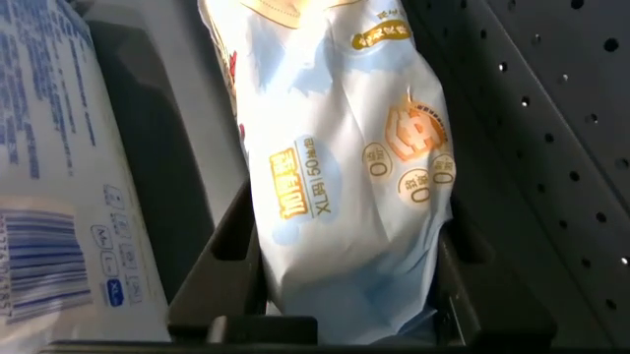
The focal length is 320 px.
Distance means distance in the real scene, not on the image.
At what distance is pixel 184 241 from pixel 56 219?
0.285ft

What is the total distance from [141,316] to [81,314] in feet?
0.100

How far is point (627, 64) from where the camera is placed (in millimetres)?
131

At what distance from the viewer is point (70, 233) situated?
99 millimetres

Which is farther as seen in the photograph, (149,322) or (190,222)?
(190,222)

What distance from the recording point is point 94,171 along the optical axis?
0.122 m

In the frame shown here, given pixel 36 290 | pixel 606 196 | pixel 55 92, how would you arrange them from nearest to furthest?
pixel 36 290
pixel 55 92
pixel 606 196

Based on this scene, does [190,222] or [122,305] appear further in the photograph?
[190,222]

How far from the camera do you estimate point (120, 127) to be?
19.2 cm

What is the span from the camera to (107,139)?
0.467ft

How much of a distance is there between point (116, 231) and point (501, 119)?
0.725 ft

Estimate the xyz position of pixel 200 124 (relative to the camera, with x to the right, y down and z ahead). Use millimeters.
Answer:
(-69, -32, 198)

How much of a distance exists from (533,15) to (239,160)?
0.172 meters

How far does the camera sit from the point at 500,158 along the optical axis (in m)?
0.211

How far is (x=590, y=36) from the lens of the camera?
13.8 centimetres

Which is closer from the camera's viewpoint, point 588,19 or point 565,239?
point 588,19

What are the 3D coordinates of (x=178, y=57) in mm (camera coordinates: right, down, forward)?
(-87, -76, 207)

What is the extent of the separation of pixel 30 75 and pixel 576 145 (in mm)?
238

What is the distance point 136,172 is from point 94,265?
0.093 meters

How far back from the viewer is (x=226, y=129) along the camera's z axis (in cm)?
19.9

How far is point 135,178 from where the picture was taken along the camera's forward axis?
185 mm

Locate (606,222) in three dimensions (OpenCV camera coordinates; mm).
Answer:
(153, 25, 166)

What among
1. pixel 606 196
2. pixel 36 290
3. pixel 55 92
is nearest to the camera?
pixel 36 290
